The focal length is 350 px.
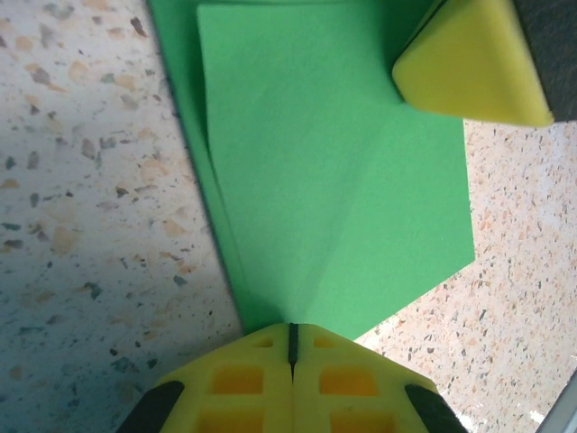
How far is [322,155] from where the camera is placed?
0.093 meters

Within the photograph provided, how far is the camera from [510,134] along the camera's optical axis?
0.468ft

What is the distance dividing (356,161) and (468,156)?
0.184ft

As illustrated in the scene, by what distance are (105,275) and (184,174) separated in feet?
0.086

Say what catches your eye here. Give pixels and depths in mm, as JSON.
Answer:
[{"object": "paper", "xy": [334, 171], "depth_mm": 96}]

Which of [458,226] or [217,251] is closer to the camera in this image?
[217,251]

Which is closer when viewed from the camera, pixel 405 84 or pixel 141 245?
pixel 141 245

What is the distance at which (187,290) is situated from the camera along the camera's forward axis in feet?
0.262

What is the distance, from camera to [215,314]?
8.4cm

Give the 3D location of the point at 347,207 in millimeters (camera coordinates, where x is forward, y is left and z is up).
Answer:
(100, -17, 3)

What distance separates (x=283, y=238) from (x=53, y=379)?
56mm

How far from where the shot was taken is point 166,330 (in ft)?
0.258

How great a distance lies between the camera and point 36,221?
6.4 centimetres

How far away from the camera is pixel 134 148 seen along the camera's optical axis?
0.071 m

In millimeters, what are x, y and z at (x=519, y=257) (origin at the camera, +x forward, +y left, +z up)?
(158, -105, -19)

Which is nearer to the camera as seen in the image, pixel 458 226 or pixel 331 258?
pixel 331 258

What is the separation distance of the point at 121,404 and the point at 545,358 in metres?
0.208

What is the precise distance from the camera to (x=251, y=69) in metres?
0.080
